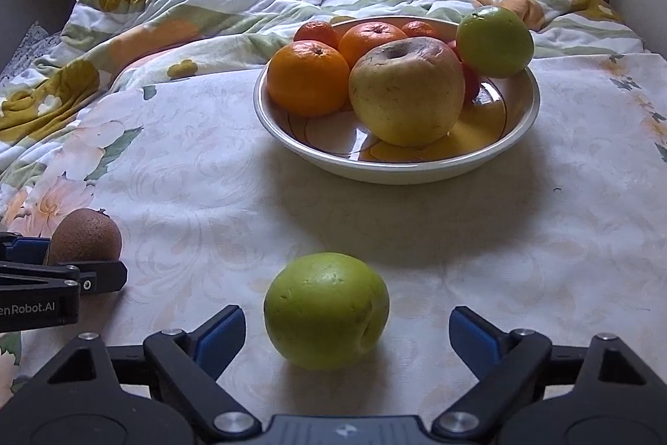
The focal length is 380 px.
Splitting the image down the middle, would the left piece hold less or more of the kiwi than the right piece?
Answer:
more
Would sliding the green fruit at (326, 310) rightward in the image start closing the horizontal gap to the kiwi?
Answer:
no
Pulled directly away from the camera, would the kiwi lead the way ahead of the green fruit at (326, 310)?
Answer:
yes
